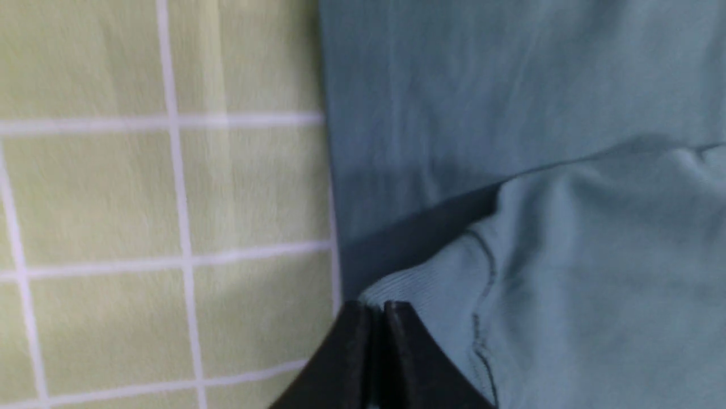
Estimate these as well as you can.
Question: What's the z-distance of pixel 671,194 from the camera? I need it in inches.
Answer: approx. 7.6 in

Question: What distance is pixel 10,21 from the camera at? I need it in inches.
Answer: approx. 5.6 in

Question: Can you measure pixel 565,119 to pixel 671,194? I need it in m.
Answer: approx. 0.054 m

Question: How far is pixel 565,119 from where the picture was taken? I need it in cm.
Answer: approx. 18.1 cm

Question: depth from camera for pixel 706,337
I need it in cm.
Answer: approx. 21.4 cm

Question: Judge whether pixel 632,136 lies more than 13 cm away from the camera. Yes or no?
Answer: yes

